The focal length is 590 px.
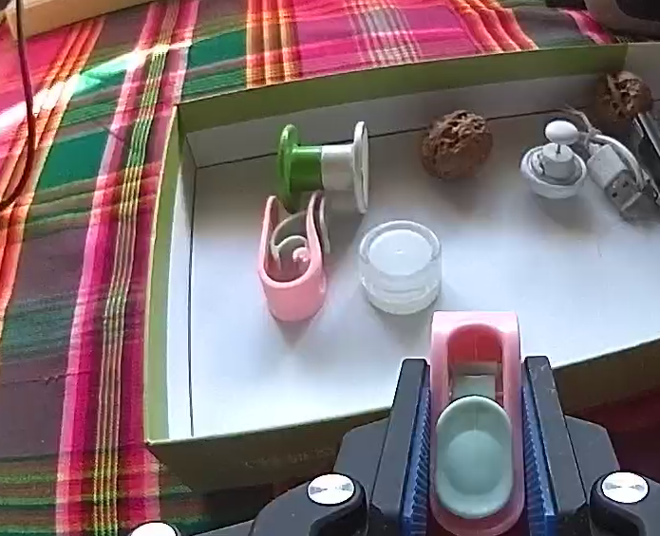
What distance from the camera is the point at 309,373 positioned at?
7.31 inches

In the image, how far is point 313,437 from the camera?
5.58 inches

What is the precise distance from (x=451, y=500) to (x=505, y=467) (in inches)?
0.47

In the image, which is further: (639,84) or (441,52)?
(441,52)

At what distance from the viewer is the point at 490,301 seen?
19.4cm

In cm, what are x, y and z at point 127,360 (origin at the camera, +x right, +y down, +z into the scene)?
(-7.3, 3.3, 20.0)

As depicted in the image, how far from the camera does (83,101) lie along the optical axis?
31.2cm

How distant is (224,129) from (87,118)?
11.2 cm

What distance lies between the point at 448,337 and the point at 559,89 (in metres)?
0.175

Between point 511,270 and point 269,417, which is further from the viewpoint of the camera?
point 511,270

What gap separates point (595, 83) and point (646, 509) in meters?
0.225

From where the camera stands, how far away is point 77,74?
13.26 inches

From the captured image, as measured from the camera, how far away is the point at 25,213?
256 mm

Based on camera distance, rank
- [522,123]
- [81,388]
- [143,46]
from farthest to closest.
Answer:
[143,46] > [522,123] > [81,388]

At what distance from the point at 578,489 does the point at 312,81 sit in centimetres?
19.3

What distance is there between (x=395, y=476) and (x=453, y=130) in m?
0.159

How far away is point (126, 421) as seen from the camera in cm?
18.5

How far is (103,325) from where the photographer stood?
8.29 inches

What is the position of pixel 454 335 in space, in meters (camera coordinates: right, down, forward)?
(0.025, 0.014, 0.118)

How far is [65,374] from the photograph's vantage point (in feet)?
0.654

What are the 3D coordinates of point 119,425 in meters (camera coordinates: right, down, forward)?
(-0.073, 0.052, 0.184)

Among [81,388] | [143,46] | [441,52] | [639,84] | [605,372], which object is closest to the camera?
[605,372]

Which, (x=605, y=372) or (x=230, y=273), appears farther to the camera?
(x=230, y=273)
